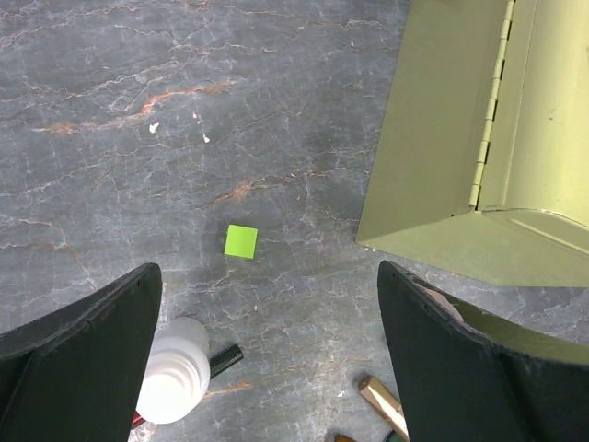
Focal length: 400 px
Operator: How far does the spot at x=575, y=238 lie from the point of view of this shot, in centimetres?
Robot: about 20.4 cm
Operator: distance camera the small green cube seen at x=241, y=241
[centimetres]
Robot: about 32.7 cm
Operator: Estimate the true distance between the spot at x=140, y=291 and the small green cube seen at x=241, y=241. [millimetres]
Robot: about 206 mm
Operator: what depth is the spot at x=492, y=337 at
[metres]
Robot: about 0.081 m
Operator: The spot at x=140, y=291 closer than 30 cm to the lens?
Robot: yes
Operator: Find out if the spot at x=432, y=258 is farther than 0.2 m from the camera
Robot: yes
